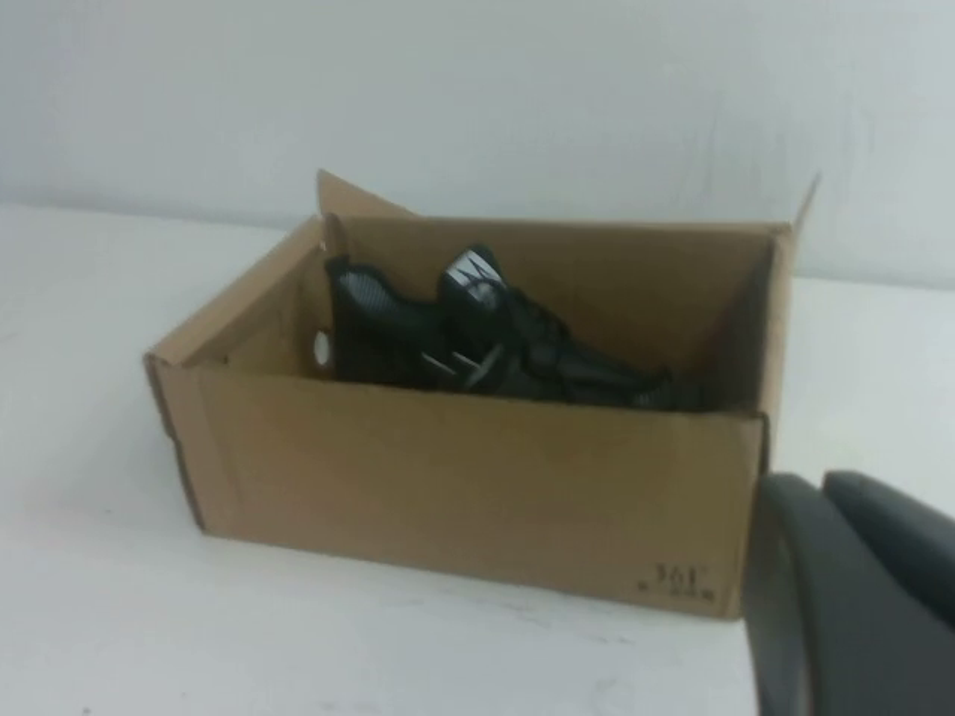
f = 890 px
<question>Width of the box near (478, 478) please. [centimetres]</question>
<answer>32.0 cm</answer>
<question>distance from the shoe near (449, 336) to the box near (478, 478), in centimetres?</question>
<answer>14.8 cm</answer>
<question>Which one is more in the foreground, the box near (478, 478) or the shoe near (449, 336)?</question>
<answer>the box</answer>
